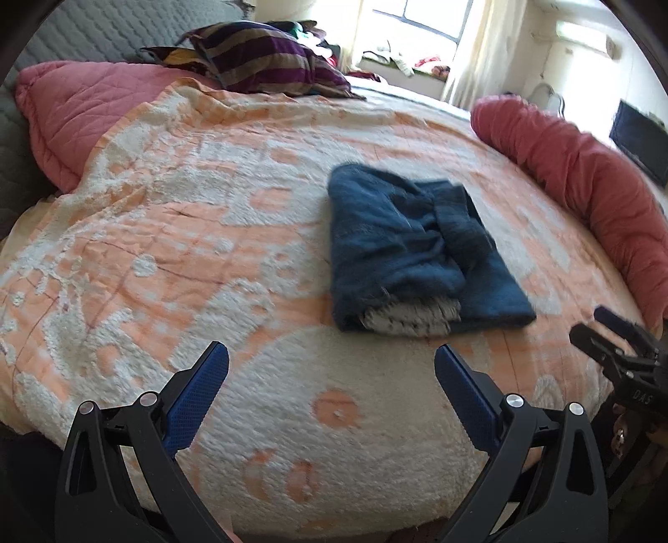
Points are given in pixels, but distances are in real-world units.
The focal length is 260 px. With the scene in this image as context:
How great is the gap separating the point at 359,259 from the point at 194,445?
14.9cm

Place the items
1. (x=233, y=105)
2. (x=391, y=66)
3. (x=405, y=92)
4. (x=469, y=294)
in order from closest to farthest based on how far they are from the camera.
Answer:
(x=469, y=294) → (x=233, y=105) → (x=405, y=92) → (x=391, y=66)

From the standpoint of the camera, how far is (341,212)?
0.192 meters

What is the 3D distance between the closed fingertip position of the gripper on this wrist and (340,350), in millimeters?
32

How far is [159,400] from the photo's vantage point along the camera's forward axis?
62 mm

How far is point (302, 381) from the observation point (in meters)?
0.141

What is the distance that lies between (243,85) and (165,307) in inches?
23.30

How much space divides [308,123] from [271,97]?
13.5 cm

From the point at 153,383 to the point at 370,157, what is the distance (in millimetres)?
426

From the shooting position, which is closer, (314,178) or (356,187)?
(356,187)

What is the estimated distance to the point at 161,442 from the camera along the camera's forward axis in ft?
0.155

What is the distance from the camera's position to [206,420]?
114 millimetres

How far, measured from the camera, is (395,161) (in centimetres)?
41.1

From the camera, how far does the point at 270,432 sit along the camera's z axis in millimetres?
118

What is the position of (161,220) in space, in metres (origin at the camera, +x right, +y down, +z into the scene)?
(-0.172, -0.056, 0.214)

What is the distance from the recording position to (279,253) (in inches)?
8.38

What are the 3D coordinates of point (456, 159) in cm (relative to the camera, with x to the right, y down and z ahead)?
(29.5, -27.4, 51.1)

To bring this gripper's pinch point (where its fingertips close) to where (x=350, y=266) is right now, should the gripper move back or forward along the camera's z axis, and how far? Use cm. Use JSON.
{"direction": "forward", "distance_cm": 3.0}

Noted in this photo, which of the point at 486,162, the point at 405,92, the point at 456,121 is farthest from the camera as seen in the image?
the point at 405,92

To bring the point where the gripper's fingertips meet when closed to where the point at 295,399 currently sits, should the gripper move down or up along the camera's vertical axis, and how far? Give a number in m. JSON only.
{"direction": "down", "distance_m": 0.036}

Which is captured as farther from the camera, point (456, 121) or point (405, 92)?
point (405, 92)

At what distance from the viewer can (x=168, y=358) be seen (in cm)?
13.3

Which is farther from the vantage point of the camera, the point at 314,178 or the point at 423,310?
the point at 314,178

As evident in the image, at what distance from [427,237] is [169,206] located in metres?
0.257

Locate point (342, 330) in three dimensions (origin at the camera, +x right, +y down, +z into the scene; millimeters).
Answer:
(7, 36, 168)

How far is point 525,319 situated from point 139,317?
31.3cm

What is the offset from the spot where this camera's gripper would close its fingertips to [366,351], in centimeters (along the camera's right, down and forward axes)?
(2.3, 1.5, 3.1)
